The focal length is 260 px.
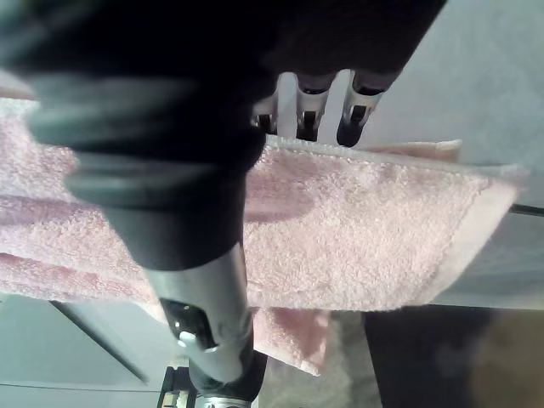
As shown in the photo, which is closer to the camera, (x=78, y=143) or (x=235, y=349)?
(x=78, y=143)

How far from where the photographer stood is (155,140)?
45 mm

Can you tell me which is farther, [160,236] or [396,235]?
[396,235]

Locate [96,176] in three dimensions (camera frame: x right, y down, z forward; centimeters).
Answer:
(-3.2, -0.7, 4.9)

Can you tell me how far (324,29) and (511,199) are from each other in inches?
5.44

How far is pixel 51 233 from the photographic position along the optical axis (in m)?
0.121

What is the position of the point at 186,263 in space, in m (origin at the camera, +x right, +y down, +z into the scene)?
(-0.018, 0.012, 0.060)

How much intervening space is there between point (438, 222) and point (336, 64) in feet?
0.349

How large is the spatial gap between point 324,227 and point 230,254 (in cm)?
8.3

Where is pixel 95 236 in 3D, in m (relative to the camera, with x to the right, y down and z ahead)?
(-0.081, 0.011, 0.123)

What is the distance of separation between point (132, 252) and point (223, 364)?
0.223ft

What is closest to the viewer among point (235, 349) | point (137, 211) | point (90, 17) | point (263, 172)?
point (90, 17)

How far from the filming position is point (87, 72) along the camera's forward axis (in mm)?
39

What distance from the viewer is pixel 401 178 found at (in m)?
0.125

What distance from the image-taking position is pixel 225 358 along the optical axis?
0.101 m

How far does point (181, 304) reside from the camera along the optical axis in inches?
2.73

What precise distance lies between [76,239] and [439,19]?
0.200 meters

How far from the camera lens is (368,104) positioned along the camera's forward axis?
10.9cm

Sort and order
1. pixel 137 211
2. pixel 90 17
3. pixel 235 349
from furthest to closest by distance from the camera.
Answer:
pixel 235 349 → pixel 137 211 → pixel 90 17

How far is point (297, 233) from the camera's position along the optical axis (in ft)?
0.455

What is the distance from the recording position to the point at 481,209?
0.128 m

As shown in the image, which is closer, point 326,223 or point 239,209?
point 239,209

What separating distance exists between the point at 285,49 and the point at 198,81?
2.0 cm
